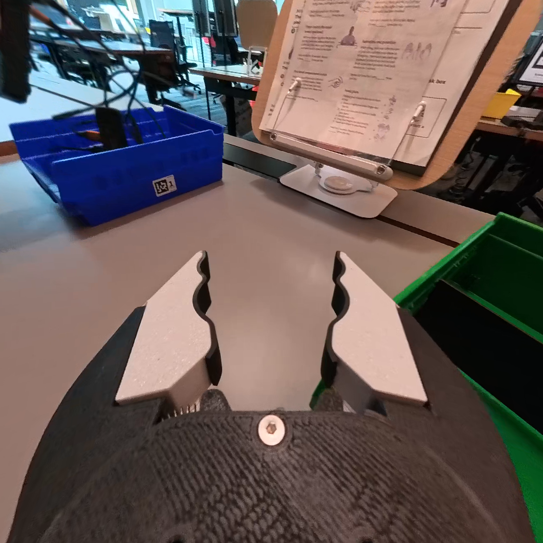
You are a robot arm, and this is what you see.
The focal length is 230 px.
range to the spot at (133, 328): 8 centimeters
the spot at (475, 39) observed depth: 27 centimeters
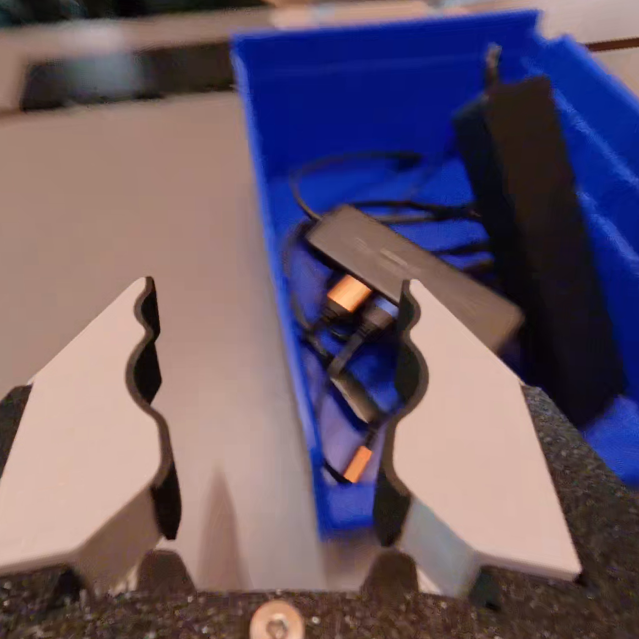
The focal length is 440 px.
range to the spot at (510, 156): 21 centimeters
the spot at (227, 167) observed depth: 37 centimeters
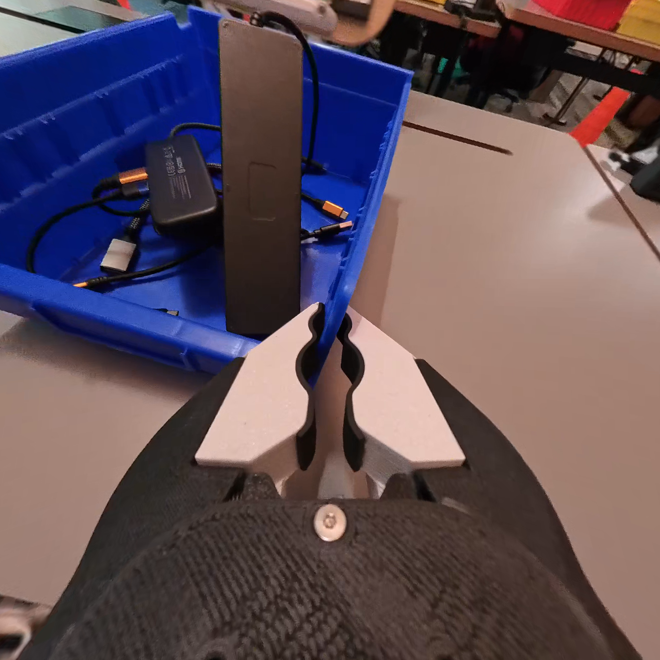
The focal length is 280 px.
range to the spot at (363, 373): 9 centimeters
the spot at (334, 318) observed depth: 12 centimeters
